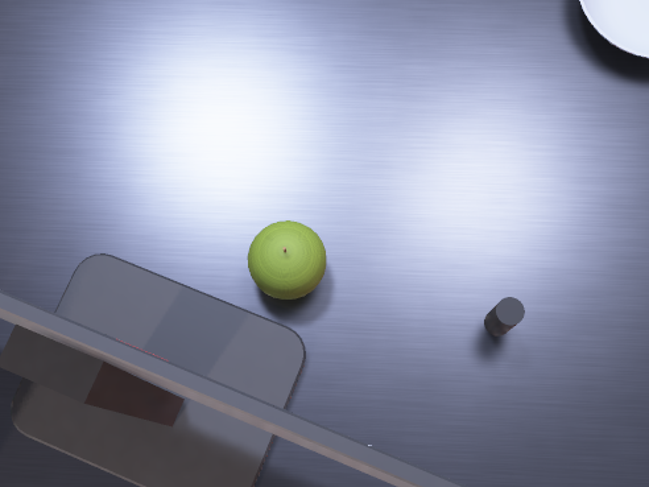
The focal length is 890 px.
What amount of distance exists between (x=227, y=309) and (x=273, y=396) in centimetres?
8.5

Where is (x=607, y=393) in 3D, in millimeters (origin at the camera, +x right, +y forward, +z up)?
(240, 755, -127)

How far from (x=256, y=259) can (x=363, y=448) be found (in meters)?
0.380

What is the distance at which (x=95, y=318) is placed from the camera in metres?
0.767

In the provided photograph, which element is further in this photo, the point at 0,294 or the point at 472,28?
the point at 472,28

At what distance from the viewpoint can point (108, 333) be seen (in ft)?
2.504

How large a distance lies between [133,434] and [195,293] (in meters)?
0.130

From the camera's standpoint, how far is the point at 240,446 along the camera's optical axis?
0.738m

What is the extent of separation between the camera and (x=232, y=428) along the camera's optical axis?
2.435 feet

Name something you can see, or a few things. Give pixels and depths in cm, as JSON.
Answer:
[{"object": "cylinder", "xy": [504, 316], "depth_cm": 71.3}, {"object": "monitor", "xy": [194, 434], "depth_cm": 74.1}]

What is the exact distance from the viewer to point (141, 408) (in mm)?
614

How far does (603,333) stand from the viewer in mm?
768

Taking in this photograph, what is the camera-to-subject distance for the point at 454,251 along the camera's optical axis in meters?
0.788

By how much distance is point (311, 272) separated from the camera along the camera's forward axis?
732mm

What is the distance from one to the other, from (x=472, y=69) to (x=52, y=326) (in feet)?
1.819

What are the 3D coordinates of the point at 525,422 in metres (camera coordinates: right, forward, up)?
(0.169, 0.750, -0.151)
